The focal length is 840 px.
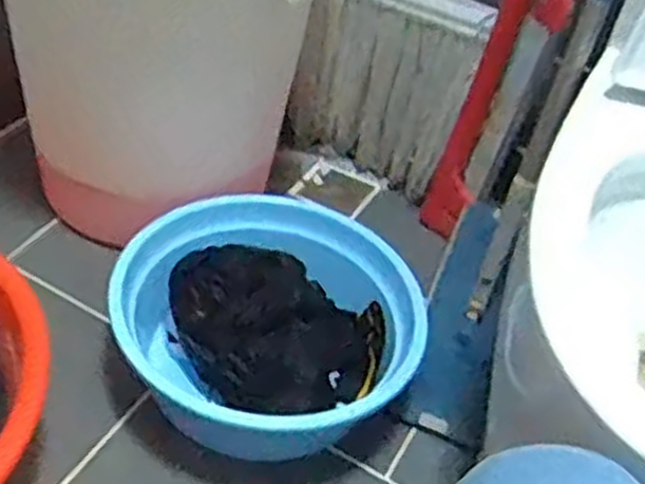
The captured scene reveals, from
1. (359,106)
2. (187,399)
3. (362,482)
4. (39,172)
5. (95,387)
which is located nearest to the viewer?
(187,399)

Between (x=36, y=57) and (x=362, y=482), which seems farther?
(x=36, y=57)

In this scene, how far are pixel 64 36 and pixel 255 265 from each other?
422mm

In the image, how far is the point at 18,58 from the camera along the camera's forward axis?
1.158 meters

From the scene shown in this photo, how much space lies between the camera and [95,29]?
3.676 feet

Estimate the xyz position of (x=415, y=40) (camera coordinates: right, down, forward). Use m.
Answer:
(0.141, -0.311, 1.322)

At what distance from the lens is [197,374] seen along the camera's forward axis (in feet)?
3.390

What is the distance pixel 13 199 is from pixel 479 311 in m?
0.722

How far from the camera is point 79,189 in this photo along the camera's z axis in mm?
1269

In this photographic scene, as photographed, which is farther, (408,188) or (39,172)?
(408,188)

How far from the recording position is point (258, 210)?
112.1 centimetres

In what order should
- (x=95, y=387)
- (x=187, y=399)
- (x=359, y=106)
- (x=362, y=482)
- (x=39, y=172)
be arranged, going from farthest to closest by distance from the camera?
(x=359, y=106) > (x=39, y=172) > (x=95, y=387) > (x=362, y=482) > (x=187, y=399)

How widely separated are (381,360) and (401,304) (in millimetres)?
77

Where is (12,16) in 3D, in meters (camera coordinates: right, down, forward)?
(-0.430, -0.314, 1.115)

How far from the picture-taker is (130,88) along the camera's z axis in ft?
3.858

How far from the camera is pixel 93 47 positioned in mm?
1142

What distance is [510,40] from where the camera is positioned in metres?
1.223

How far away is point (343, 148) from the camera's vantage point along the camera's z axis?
1497mm

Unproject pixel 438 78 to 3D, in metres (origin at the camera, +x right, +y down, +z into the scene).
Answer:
(0.176, -0.251, 1.323)

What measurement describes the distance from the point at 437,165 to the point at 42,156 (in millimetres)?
633

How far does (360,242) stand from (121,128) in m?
0.394

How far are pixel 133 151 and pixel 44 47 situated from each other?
0.199 metres

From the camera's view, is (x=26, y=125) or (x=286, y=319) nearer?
(x=286, y=319)
